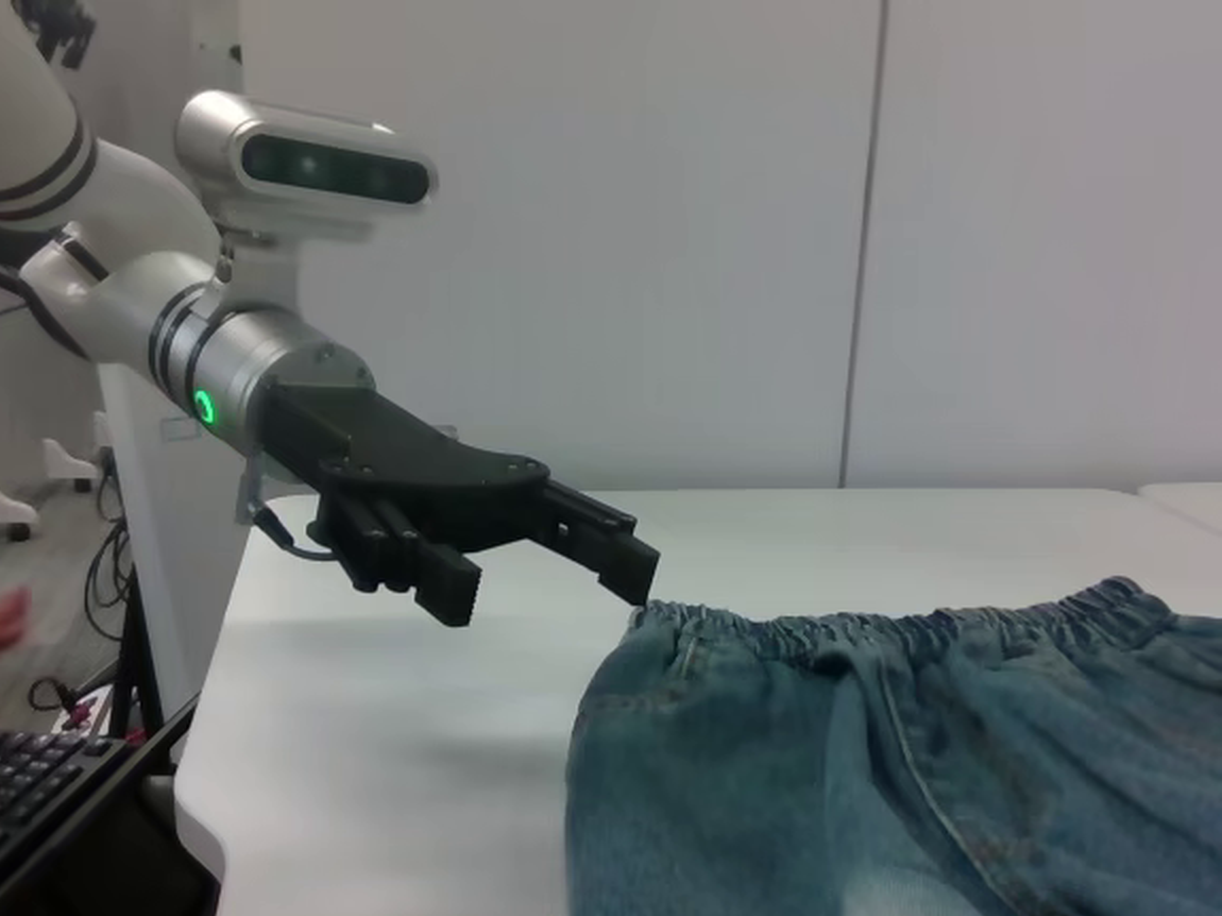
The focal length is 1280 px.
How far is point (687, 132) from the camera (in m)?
0.827
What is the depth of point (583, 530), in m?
0.441
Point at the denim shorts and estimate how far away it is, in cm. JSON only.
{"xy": [936, 817], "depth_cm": 43.8}
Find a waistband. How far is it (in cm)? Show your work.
Pixel: (1116, 615)
Edge pixels: (698, 634), (1169, 610)
Size in pixels = sqrt((1169 - 698)^2 + (634 - 610)^2) = 472 px
Physical size ≈ 20.0 cm
Depth = focal length * physical size / size in pixels = 1280 * 20.0 / 472 = 54.2 cm
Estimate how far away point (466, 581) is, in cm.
38.8
